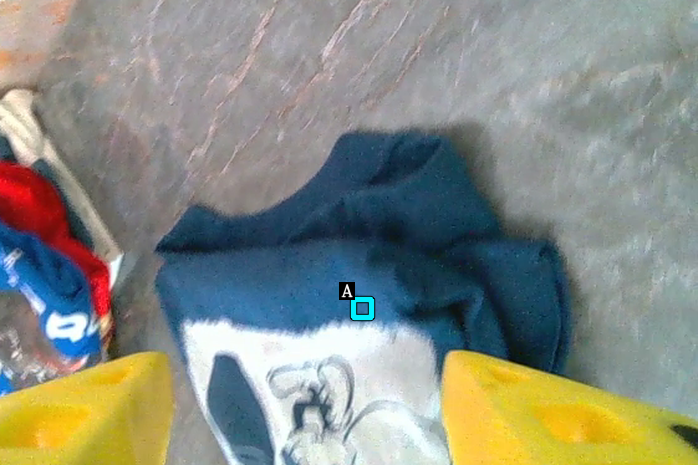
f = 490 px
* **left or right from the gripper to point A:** right
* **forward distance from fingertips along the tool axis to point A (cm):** 8.7
